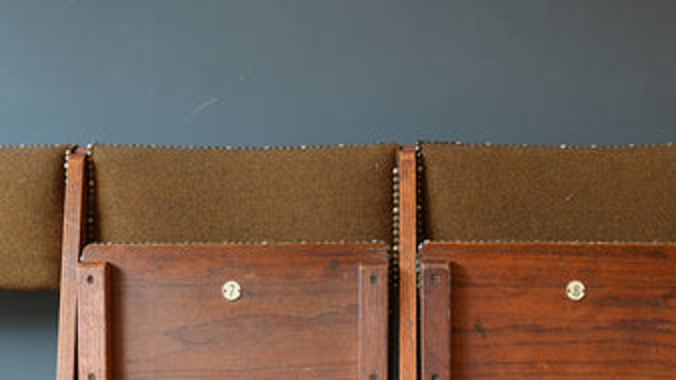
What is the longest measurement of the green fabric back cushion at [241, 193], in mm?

410 millimetres

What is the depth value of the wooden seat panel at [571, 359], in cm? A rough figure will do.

145 centimetres

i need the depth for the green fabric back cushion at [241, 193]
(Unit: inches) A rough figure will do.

60 inches

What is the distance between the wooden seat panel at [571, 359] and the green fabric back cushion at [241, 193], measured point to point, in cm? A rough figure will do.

51 centimetres

